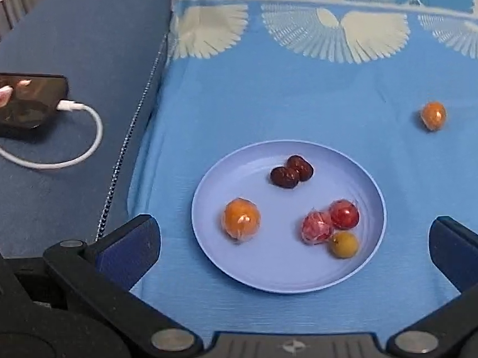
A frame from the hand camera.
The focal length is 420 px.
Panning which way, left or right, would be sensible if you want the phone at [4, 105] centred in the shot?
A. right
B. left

B.

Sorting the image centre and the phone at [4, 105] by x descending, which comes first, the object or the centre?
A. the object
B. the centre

B.

